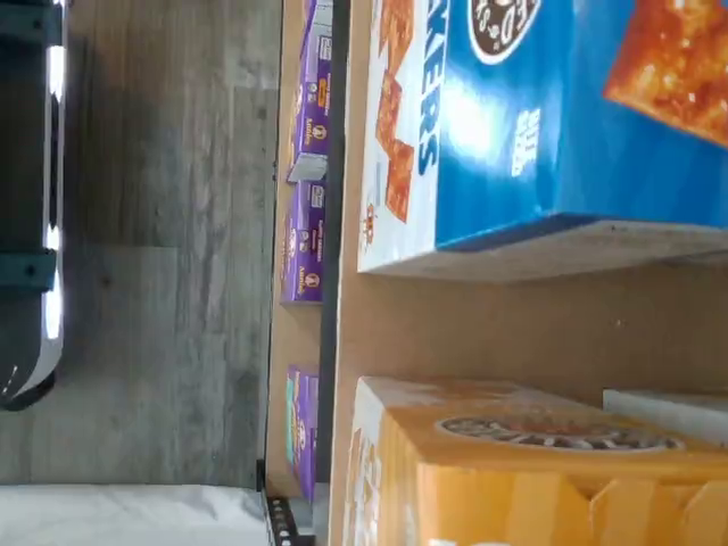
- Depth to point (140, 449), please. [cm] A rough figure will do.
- Looks like 101 centimetres.
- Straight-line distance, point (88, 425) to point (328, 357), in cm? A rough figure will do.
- Approximately 75 centimetres.
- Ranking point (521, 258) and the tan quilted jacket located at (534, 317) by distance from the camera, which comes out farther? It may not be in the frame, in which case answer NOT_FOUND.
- NOT_FOUND
